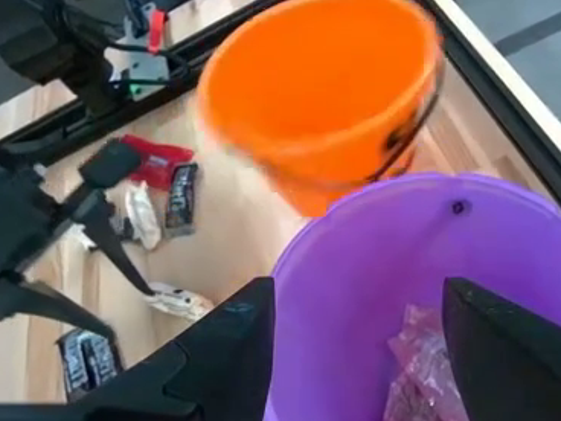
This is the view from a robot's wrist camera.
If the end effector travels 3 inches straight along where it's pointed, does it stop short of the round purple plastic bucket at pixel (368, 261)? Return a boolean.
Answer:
True
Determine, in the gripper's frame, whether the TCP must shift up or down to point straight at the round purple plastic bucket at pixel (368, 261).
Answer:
Down
